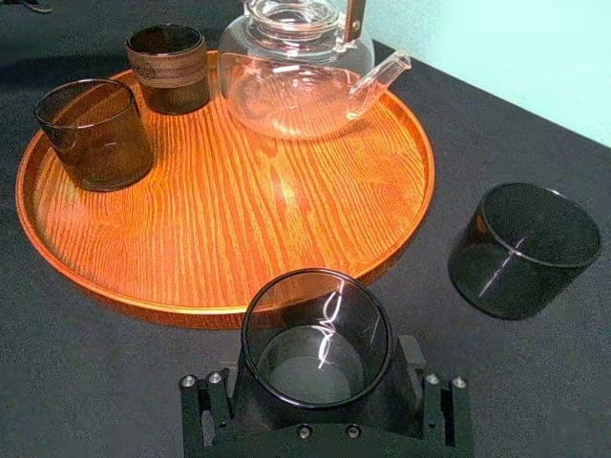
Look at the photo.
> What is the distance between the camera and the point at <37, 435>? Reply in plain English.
18 centimetres or so.
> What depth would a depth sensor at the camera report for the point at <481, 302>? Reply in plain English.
It's about 23 centimetres away.
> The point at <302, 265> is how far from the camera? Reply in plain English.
25 centimetres.
